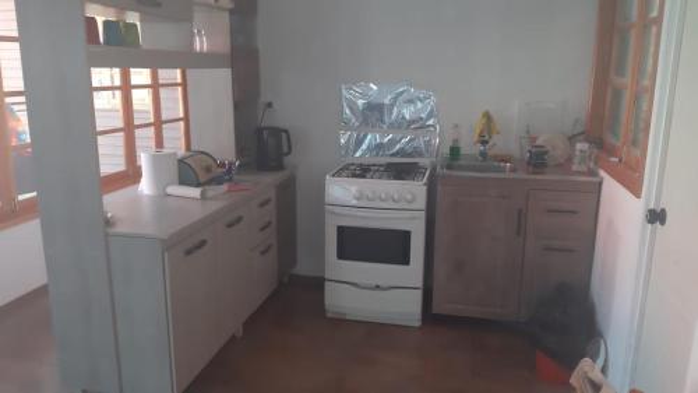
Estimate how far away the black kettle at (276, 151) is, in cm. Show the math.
Endpoints: (274, 126), (274, 170)
Physical size: about 27.8 cm
Size in pixels = 170 - 126 = 44 px
Focal length: about 550 px
Depth = focal length * physical size / size in pixels = 550 * 27.8 / 44 = 347.5 cm
